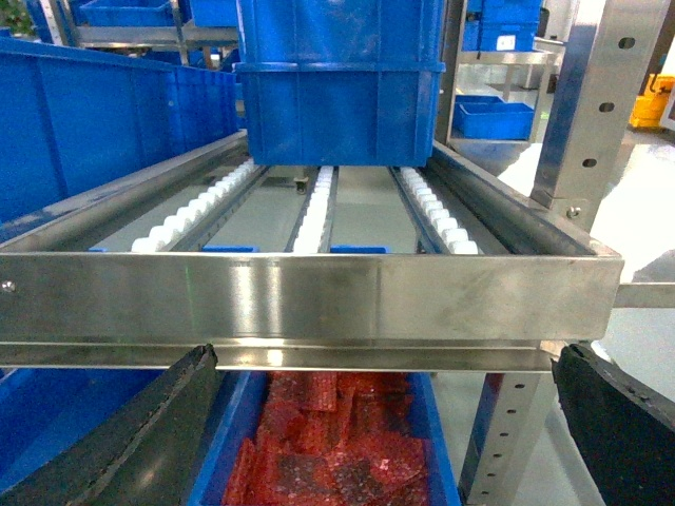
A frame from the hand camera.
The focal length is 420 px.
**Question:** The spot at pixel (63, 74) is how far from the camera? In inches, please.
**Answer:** Around 18.2 inches

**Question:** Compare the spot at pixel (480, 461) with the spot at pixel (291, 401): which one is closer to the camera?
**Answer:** The spot at pixel (480, 461)

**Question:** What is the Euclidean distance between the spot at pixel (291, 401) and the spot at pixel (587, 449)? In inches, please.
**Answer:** Around 33.2 inches

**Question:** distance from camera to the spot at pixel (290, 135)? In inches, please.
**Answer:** Around 28.6 inches

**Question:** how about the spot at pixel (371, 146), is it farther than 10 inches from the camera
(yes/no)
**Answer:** Yes

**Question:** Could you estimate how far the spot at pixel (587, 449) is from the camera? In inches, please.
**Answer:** Around 3.5 inches

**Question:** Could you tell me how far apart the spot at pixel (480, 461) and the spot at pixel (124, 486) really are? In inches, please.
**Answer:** Around 24.7 inches

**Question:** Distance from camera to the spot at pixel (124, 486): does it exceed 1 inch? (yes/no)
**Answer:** Yes

